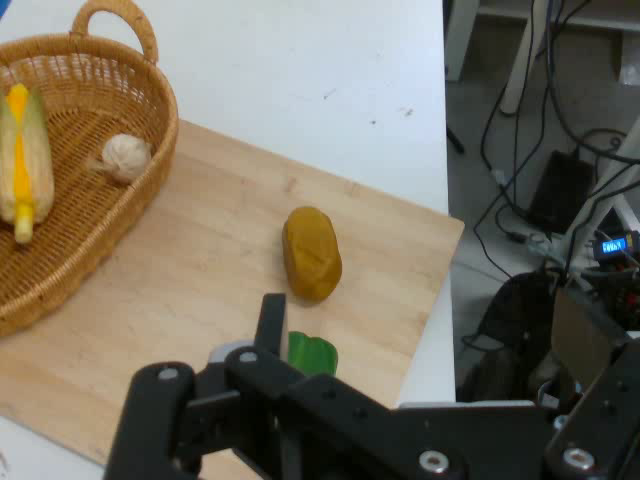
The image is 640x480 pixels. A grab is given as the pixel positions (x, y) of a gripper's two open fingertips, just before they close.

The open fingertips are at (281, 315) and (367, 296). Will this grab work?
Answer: No

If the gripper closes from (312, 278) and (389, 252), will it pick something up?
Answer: No

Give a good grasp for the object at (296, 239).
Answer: [[273, 264], [346, 254]]

